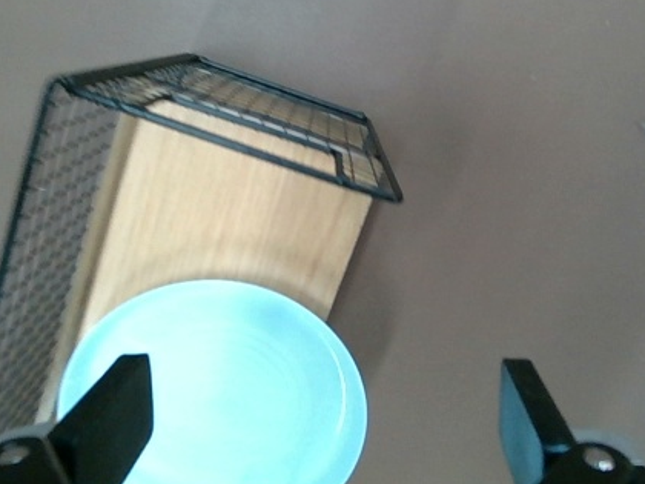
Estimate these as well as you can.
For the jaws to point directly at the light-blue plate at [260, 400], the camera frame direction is down.
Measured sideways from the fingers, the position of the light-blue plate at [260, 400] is 5.7 centimeters left.
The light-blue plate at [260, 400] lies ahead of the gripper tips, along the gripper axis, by 19.9 centimeters.
